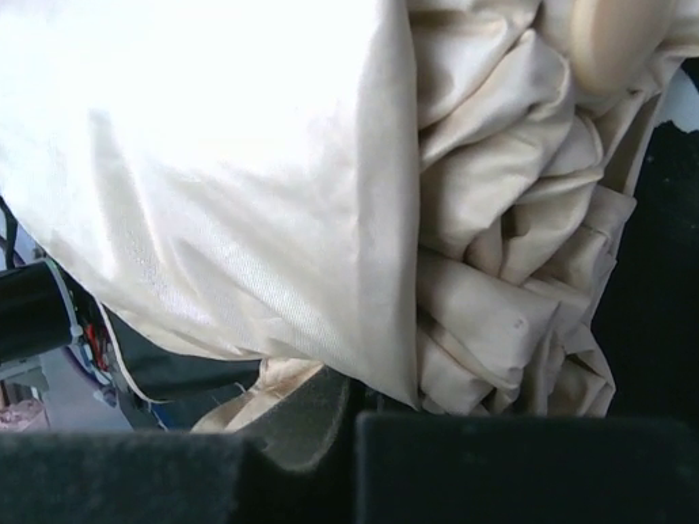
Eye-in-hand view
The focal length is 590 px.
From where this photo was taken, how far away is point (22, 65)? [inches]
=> Maybe 4.2 in.
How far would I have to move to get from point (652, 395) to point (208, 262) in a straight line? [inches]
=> approx 3.2 in
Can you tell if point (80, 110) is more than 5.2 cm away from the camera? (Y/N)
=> Y
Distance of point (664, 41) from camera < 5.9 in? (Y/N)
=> Y
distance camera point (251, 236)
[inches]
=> About 3.3 in from the camera.
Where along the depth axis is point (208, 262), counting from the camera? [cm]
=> I'd say 9.6 cm.
